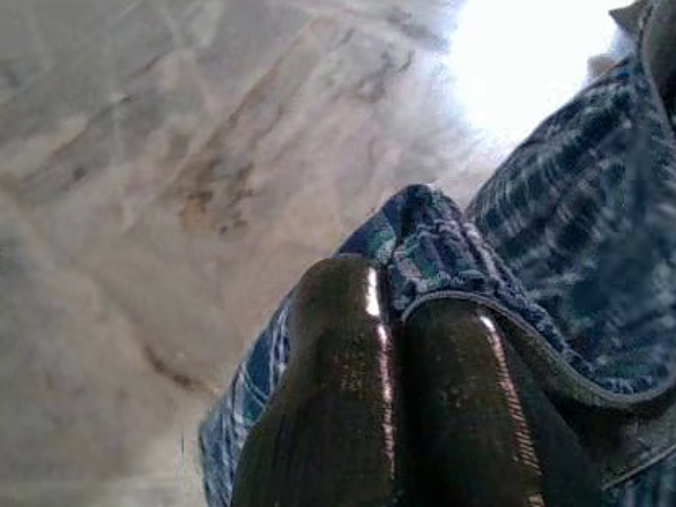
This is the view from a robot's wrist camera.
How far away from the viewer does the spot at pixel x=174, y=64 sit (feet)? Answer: about 4.1 feet
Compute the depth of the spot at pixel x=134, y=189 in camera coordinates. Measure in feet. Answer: about 3.4 feet
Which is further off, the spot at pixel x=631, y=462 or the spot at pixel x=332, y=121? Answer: the spot at pixel x=332, y=121
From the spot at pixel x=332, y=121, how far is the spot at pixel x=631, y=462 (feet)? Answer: about 3.9 feet
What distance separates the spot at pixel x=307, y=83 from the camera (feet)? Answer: about 4.3 feet
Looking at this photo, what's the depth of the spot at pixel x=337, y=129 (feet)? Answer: about 4.1 feet
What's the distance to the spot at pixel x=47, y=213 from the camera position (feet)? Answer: about 3.1 feet
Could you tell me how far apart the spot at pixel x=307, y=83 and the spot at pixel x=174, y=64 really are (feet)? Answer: about 0.8 feet
